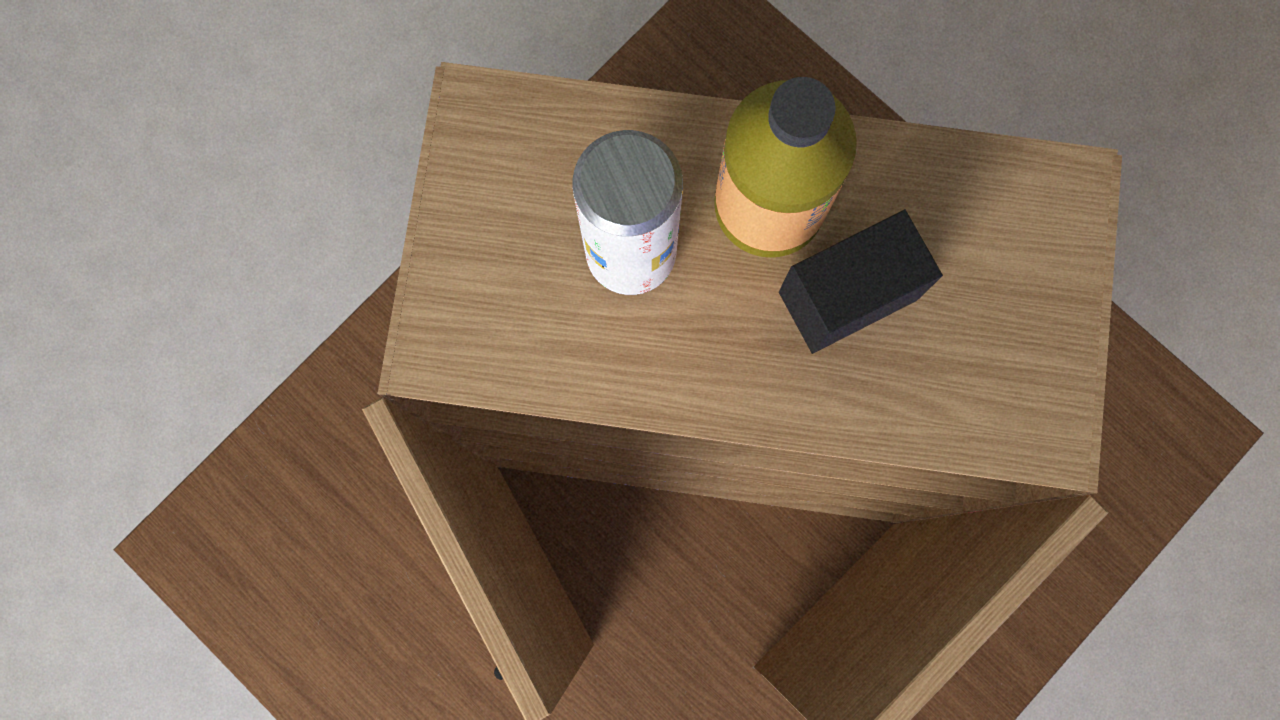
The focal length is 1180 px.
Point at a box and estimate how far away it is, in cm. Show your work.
Pixel: (859, 281)
Opposite edges: (791, 315), (926, 246)
Size in pixels = √((926 - 791)² + (315 - 246)²) = 152 px
Physical size ≈ 8.4 cm
Distance = focal length × physical size / size in pixels = 1180 × 8.4 / 152 = 65.2 cm
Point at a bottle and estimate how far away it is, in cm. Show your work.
Pixel: (783, 166)
Opposite edges: (725, 138), (837, 193)
Size in pixels = √((837 - 725)² + (193 - 138)²) = 125 px
Physical size ≈ 6.3 cm
Distance = focal length × physical size / size in pixels = 1180 × 6.3 / 125 = 59.5 cm
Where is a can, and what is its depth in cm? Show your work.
Pixel: (629, 210)
Opposite edges: (577, 212), (679, 212)
Size in pixels = 679 - 577 = 102 px
Physical size ≈ 4.9 cm
Distance = focal length × physical size / size in pixels = 1180 × 4.9 / 102 = 56.7 cm
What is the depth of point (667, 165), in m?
0.56
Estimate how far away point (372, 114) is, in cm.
226.1
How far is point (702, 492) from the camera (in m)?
1.20
